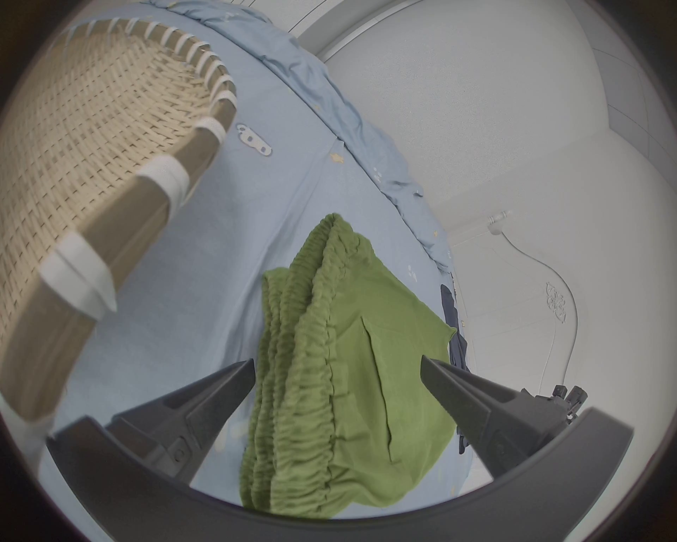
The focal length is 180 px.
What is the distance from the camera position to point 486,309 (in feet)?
2.763

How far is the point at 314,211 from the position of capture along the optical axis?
0.204 m

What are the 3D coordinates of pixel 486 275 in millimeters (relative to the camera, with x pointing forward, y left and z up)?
(929, -899, -23)

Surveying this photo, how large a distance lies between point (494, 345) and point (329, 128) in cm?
115.0

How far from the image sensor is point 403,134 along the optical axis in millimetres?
1153

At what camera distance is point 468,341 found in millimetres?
835

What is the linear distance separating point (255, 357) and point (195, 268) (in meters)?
0.065

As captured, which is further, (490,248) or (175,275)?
(490,248)

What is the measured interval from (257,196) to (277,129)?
14.0 cm

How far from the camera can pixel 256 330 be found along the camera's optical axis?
0.353 ft

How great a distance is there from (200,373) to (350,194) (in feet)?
1.010

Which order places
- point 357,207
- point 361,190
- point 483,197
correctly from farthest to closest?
point 483,197 → point 361,190 → point 357,207

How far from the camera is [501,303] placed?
79.2 centimetres

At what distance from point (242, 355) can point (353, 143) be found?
48.8 centimetres

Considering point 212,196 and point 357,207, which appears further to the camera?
point 357,207

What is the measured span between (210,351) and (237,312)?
28 mm

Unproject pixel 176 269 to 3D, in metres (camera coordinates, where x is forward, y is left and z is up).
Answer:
(0.083, 0.092, 0.001)

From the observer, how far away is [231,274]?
0.107 meters

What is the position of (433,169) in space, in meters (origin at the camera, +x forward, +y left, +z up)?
(1.327, -0.808, 0.870)

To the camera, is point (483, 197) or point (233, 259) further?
point (483, 197)

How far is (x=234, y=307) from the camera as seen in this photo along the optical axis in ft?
0.327

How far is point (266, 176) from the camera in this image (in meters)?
0.163

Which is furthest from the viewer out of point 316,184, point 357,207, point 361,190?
point 361,190
